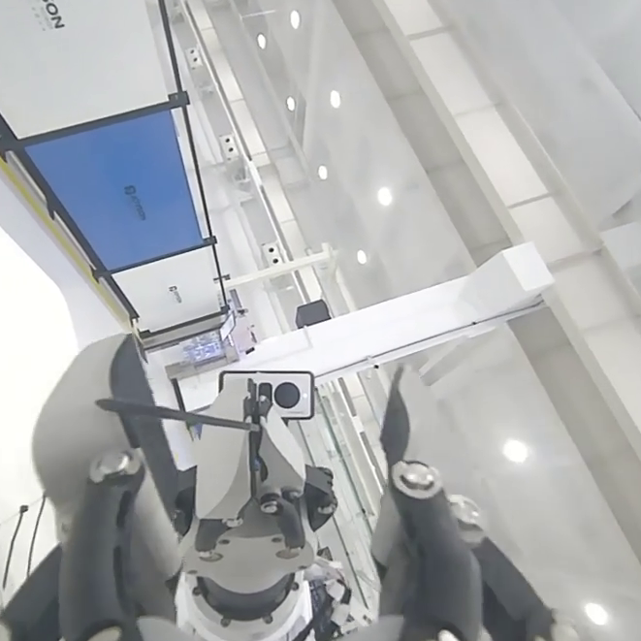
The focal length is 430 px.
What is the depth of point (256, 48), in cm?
520.6
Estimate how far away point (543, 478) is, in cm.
354.1
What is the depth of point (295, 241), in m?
5.086
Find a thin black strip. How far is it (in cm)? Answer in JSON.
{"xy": [174, 103], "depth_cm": 182.8}
